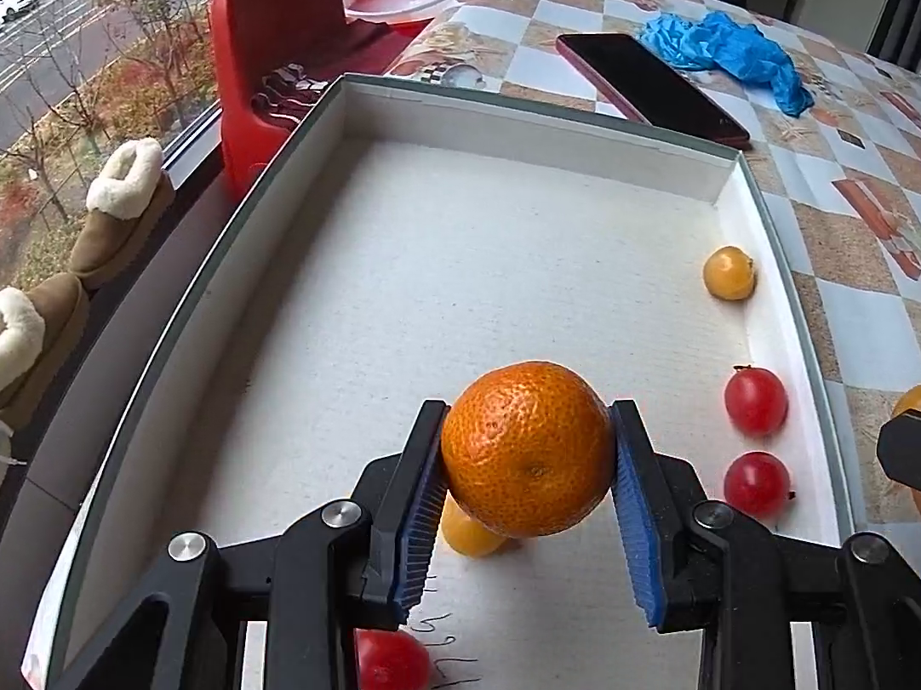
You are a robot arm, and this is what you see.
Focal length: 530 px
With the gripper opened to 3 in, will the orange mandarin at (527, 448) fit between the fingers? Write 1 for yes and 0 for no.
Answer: 1
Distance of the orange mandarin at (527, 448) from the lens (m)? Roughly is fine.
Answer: 0.09 m
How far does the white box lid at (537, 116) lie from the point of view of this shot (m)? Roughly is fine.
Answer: 0.25 m
